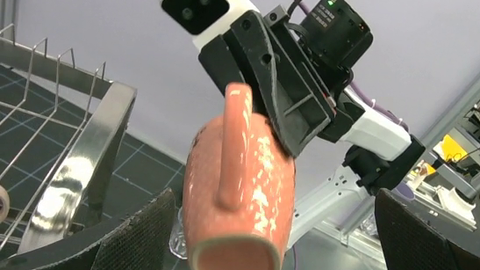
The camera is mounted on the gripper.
Moving the dish rack seen at (76,177) the greatest distance sideways to touch a side border, which border, left or right, would it touch?
=> right
Would lifting the dish rack seen at (76,177) straight up in the picture leave it on the left side of the image?
=> yes
